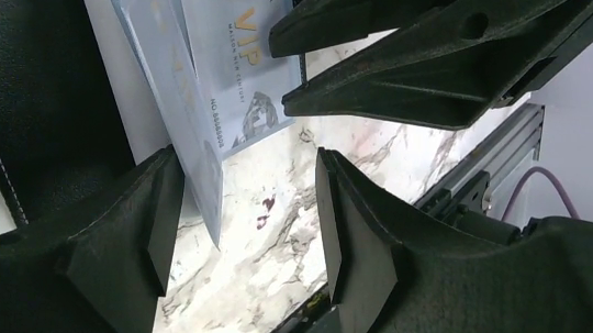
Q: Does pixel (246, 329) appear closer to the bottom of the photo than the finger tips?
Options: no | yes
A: yes
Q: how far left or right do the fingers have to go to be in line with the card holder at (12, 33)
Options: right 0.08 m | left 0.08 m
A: left 0.08 m
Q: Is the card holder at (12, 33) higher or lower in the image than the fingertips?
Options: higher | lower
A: higher
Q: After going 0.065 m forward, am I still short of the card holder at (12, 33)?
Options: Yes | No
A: No
